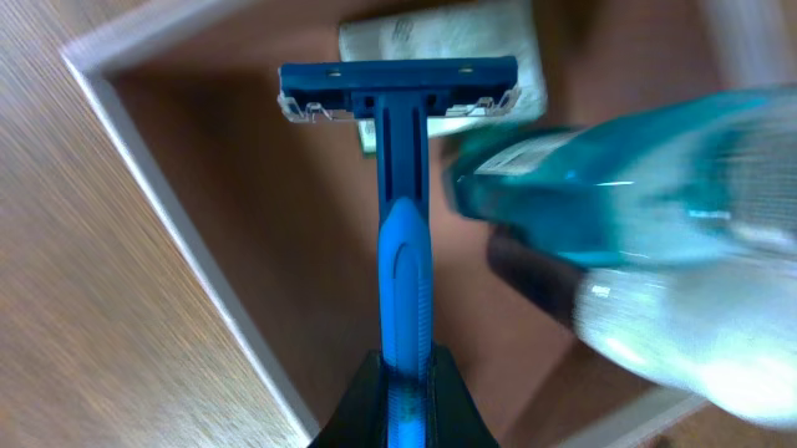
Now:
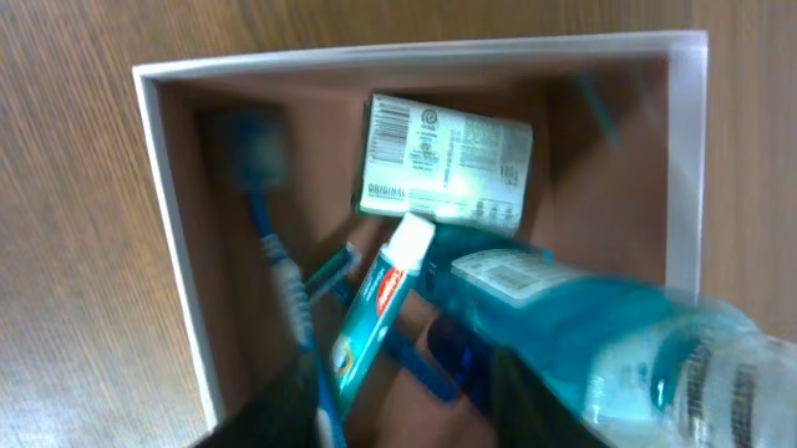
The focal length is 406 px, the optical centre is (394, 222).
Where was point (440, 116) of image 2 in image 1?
[416, 22]
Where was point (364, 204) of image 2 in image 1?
[367, 145]
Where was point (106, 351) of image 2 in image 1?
[198, 343]
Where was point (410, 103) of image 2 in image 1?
[380, 21]
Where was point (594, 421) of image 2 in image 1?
[633, 272]
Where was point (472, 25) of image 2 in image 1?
out of view
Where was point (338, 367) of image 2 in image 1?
hidden
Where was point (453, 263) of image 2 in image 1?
[478, 168]
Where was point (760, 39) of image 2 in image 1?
out of view
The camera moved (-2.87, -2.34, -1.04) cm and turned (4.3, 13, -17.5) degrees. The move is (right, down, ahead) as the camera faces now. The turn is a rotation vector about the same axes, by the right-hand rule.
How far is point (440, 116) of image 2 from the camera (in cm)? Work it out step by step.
Same point in image 1: (416, 22)
Lens distortion: small
With the camera's turn undone = (416, 22) rotated by (-4.3, -13, 17.5) degrees = (378, 60)
Parallax in x = 378 − 440 = -62 px
Pixels from centre = 378 − 394 = -16 px
Depth = (focal length × move right − pixels from centre × move ahead) ÷ parallax = (406 × (-2.87) − (-16) × (-1.04)) ÷ (-62) = (-1165.22 − 16.64) ÷ (-62) = -1181.86 ÷ (-62) = 19.1 cm
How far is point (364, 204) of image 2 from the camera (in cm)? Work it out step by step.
Same point in image 1: (367, 145)
Lens distortion: small
With the camera's turn undone = (367, 145) rotated by (-4.3, -13, 17.5) degrees = (295, 155)
Parallax in x = 295 − 364 = -69 px
Pixels from centre = 295 − 394 = -99 px
Depth = (focal length × move right − pixels from centre × move ahead) ÷ parallax = (406 × (-2.87) − (-99) × (-1.04)) ÷ (-69) = (-1165.22 − 102.96) ÷ (-69) = -1268.18 ÷ (-69) = 18.4 cm
